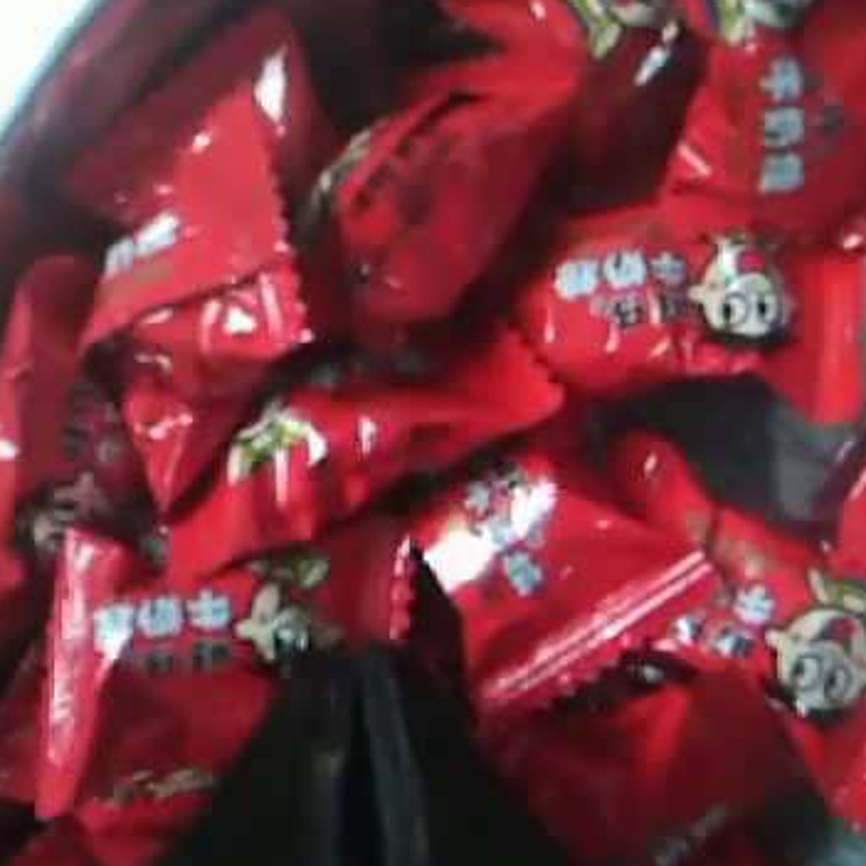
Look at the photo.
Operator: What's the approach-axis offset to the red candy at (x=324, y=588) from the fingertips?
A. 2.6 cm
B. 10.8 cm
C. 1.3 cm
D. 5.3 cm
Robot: C
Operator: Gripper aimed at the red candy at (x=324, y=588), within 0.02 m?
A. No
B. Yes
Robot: B
